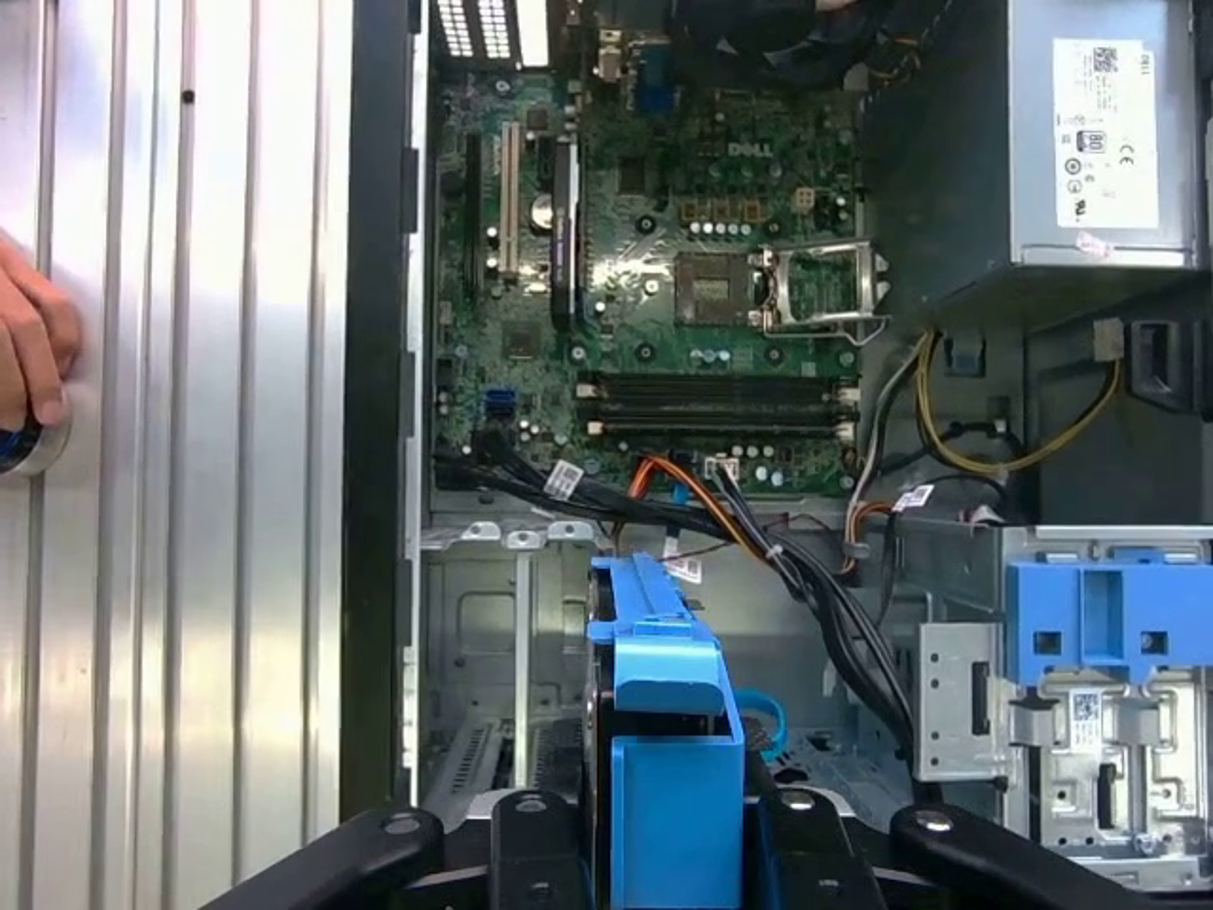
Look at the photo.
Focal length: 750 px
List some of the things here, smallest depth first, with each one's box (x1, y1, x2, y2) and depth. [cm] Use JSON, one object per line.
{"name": "blue plastic drive bracket", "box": [588, 555, 745, 910], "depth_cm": 11.1}
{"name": "blue plastic drive bracket", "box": [1006, 548, 1213, 686], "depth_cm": 28.4}
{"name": "black cable bundle", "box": [436, 434, 938, 802], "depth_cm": 34.2}
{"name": "black cooling fan", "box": [669, 0, 895, 89], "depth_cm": 35.6}
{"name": "green motherboard", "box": [432, 74, 862, 495], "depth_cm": 43.6}

